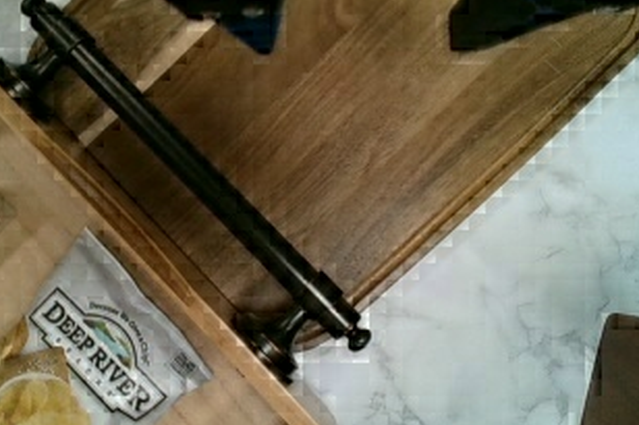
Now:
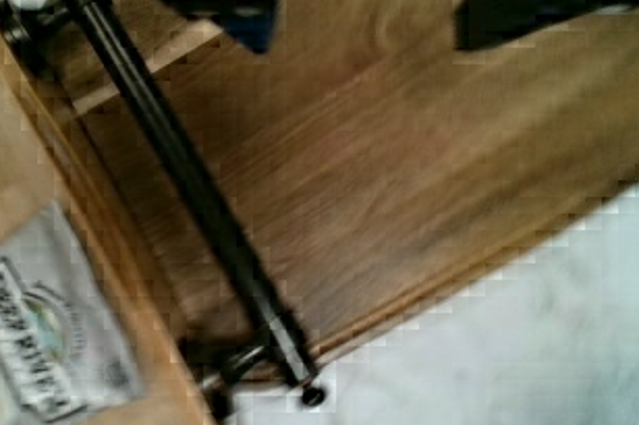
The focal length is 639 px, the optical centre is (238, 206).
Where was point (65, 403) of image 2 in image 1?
[147, 399]
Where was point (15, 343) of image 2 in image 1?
[89, 359]
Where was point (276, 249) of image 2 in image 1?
[293, 223]
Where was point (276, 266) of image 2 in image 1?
[297, 237]
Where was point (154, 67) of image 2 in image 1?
[143, 87]
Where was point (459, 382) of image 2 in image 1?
[482, 298]
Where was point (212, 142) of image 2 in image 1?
[212, 140]
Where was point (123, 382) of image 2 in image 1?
[191, 369]
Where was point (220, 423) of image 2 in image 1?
[286, 380]
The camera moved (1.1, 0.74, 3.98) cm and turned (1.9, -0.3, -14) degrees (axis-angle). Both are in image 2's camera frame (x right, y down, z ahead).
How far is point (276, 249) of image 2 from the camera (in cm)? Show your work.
Same point in image 1: (293, 223)
Lens distortion: small
Corrected for the turn = (293, 223) rotated by (-1.9, 0.3, 14) degrees = (288, 257)
Parallax in x = 288 - 276 = 12 px
Pixels from centre = 288 - 238 = 50 px
Depth = (focal length · move right - pixels from centre · move ahead) / parallax = (639 · 1.1 - 50 · 3.98) / 12 = (702.9 - 199) / 12 = 503.9 / 12 = 42.0 cm
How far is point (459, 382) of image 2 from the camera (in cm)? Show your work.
Same point in image 1: (482, 298)
Lens distortion: small
Corrected for the turn = (482, 298) rotated by (-1.9, 0.3, 14) degrees = (455, 377)
Parallax in y = 377 - 382 = -5 px, too small to triangulate
Estimated depth ≈ 40.6 cm
